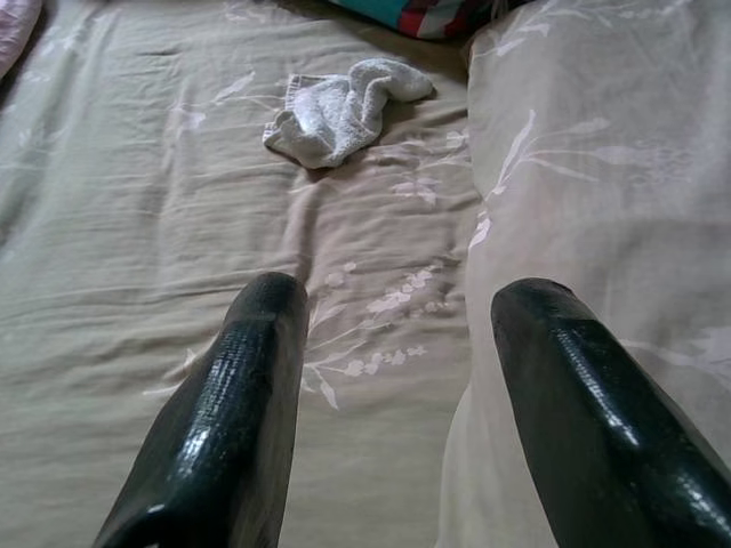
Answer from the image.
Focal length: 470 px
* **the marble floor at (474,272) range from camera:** marble floor not found
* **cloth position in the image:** (343,109)
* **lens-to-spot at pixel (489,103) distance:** 48 centimetres
